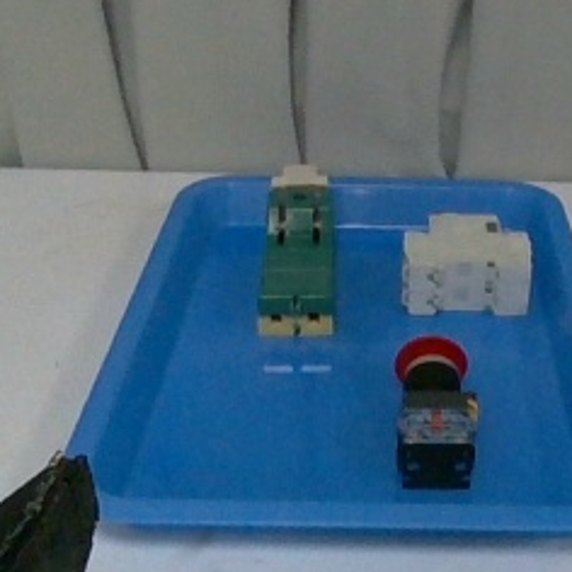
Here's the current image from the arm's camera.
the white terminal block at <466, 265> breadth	75 millimetres
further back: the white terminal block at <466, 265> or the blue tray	the white terminal block
